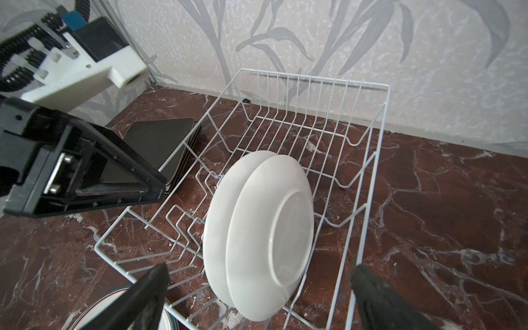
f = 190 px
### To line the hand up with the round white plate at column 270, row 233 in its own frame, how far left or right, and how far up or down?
0.6 in to the right, 2.6 in down

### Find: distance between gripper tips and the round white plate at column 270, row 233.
Roughly 4.4 in

